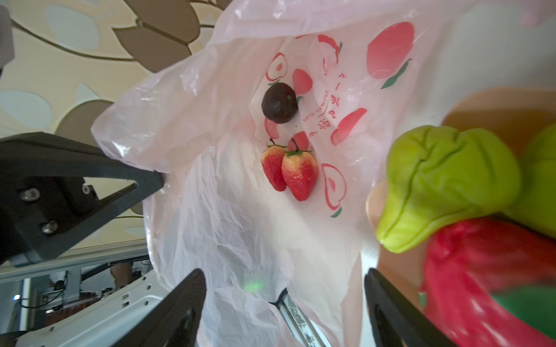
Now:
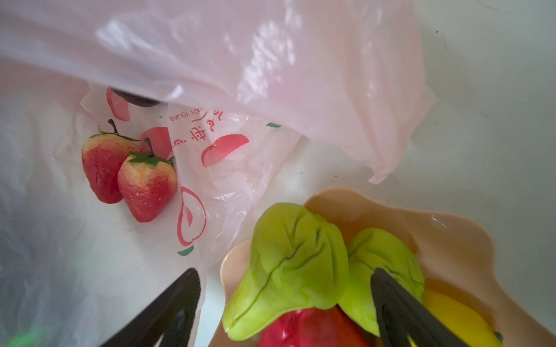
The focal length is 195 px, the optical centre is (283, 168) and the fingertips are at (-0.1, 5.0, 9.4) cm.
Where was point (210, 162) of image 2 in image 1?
[338, 141]
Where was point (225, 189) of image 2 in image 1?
[355, 156]
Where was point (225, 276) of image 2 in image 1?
[371, 213]
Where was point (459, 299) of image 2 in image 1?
out of view
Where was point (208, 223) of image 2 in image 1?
[348, 185]
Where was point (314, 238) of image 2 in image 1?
[450, 138]
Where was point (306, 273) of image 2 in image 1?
[449, 168]
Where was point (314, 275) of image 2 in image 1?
[460, 168]
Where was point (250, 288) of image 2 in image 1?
[394, 203]
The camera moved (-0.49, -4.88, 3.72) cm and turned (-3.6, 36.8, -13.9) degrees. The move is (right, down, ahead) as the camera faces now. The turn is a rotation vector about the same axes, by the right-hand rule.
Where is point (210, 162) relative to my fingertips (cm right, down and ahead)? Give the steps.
In image 1: (338, 141)
Lens distortion: small
Corrected for the turn = (338, 141) rotated by (3.6, -36.8, 13.9) degrees = (216, 126)
Parallax in y = 126 - 162 = -36 px
Pixels from centre = 126 - 168 = -42 px
Depth = (focal length × move down - pixels from centre × move ahead) / parallax = (195 × (-4.88) - (-42) × 3.72) / (-36) = (-951.6 - (-156.24)) / (-36) = -795.36 / (-36) = 22.1 cm
Right of the camera = (x - centre x) × depth / focal length = (210 - 283) × 22.1 / 195 = -8.3 cm
Down from the camera = (y - centre y) × depth / focal length = (162 - 168) × 22.1 / 195 = -0.7 cm
Offset = (right, down, depth) - fingertips = (-8.3, -0.7, 22.1) - (-0.1, 5.0, 9.4) = (-8.2, -5.7, 12.7) cm
Would closing now pinch that exact spot? no
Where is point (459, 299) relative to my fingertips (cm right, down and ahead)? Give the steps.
In image 1: out of view, so can't triangulate
Depth ≈ 15.3 cm
Right of the camera ≈ 13.8 cm
Down from the camera ≈ 9.7 cm
Offset = (right, down, depth) - fingertips = (13.8, 9.7, 15.3) - (-0.1, 5.0, 9.4) = (13.9, 4.7, 5.9) cm
Would closing now pinch that exact spot? no
